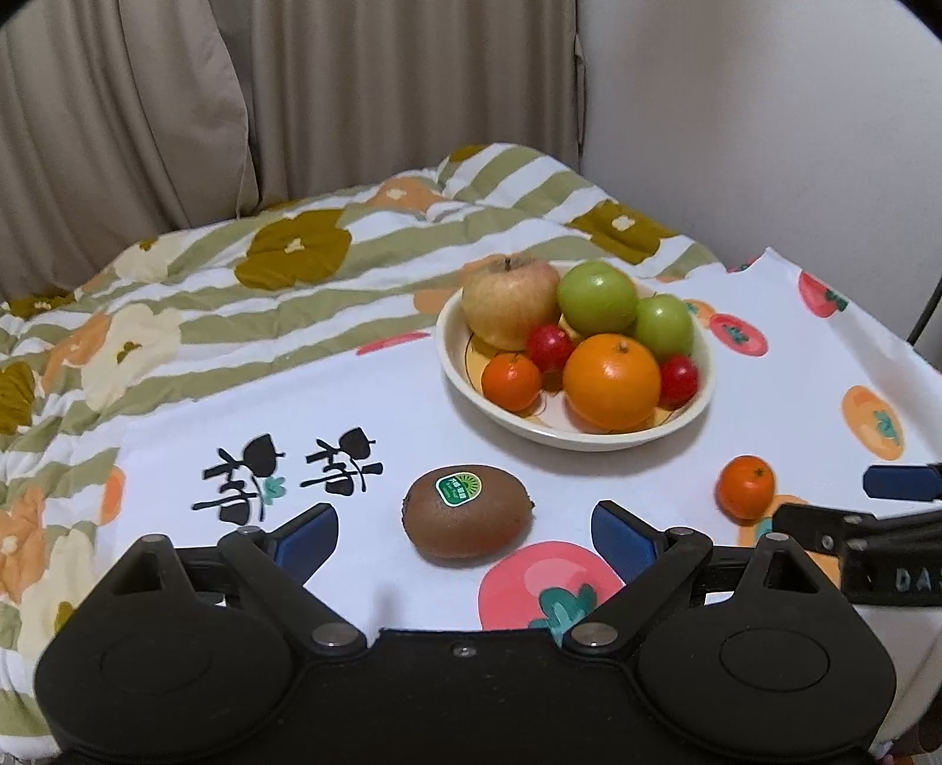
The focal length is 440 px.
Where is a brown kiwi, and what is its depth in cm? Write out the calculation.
Pixel: (459, 511)
Edge pixels: (402, 511), (531, 511)
Span in the image = 531 - 402 = 129 px
Physical span ≈ 6.4 cm
Depth = focal length · physical span / span in the image = 440 · 6.4 / 129 = 21.8 cm
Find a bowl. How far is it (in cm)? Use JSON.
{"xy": [463, 346], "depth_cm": 31.8}
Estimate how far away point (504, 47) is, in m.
0.997
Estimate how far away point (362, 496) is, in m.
0.248
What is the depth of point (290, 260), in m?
0.796
